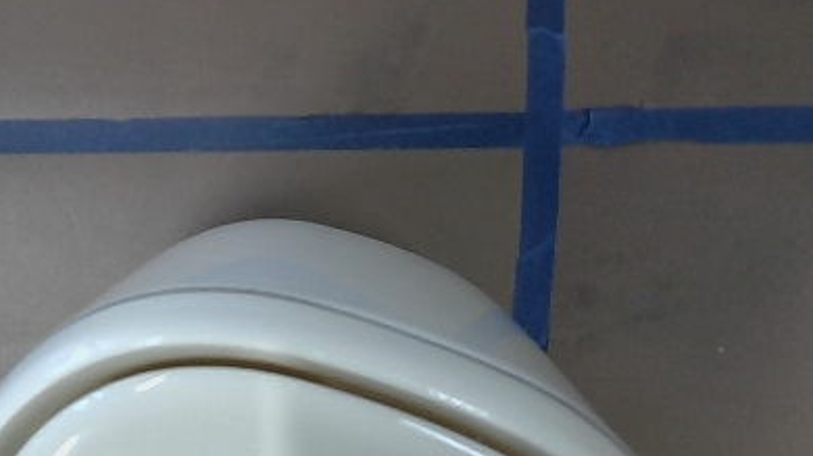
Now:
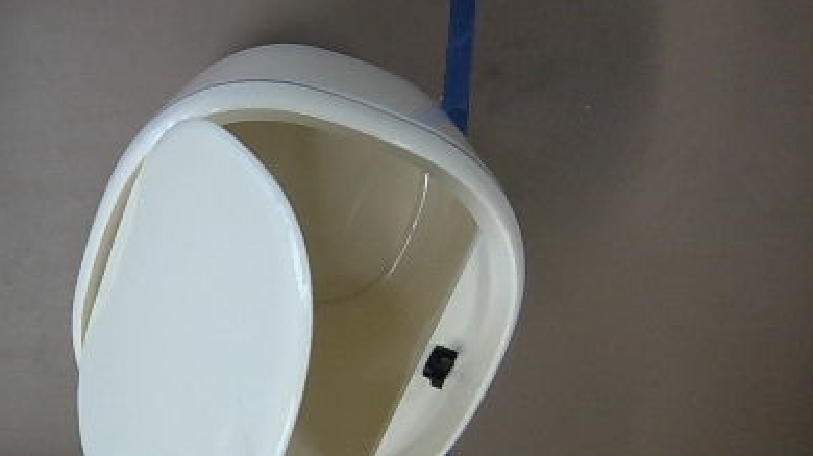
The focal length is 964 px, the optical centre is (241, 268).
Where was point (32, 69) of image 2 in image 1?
out of view
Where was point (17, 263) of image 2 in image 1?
out of view
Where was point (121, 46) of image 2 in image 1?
[60, 244]
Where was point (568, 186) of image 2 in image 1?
out of view
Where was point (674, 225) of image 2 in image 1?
out of view
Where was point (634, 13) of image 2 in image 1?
[787, 222]
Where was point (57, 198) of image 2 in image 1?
out of view
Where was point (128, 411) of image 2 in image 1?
out of view
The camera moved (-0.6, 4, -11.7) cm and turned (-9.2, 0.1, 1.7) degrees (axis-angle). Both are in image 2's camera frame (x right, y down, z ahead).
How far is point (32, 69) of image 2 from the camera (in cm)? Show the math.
Same point in image 1: out of view, so can't triangulate
Estimated depth ≈ 40.3 cm
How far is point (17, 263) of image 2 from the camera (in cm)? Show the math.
Same point in image 1: out of view, so can't triangulate
Estimated depth ≈ 43.8 cm
